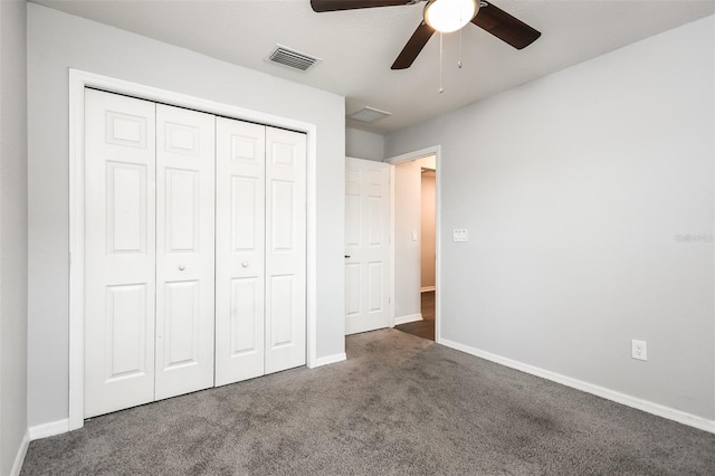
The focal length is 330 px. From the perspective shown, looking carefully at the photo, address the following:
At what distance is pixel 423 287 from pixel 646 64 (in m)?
5.11

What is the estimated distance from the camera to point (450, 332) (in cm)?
344

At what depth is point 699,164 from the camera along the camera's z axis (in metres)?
1.97

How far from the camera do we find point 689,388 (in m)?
1.99

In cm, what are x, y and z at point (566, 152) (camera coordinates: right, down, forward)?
(163, -67, 256)

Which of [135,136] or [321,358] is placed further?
[321,358]

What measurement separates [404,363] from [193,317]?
1.80 metres

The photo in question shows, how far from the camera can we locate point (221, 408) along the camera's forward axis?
2166 mm

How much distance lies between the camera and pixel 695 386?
1974 mm

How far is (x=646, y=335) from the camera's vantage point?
2166 mm

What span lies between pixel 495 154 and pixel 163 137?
2.74 meters

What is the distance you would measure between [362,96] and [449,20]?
167 cm

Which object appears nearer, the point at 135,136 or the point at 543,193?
the point at 135,136

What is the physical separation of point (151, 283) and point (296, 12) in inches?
76.5

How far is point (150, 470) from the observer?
1.59 m

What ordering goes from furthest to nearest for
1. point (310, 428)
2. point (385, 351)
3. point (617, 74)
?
point (385, 351) > point (617, 74) > point (310, 428)

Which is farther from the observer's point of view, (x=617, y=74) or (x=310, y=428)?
(x=617, y=74)

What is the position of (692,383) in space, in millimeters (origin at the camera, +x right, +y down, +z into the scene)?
(2020, 880, 1985)

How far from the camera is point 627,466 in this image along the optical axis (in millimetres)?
1630

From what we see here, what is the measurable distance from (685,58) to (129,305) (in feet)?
12.6

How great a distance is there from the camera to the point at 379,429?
6.34ft

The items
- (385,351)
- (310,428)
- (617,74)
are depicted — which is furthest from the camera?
(385,351)

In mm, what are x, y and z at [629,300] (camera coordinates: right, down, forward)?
(1851, 422, 2238)
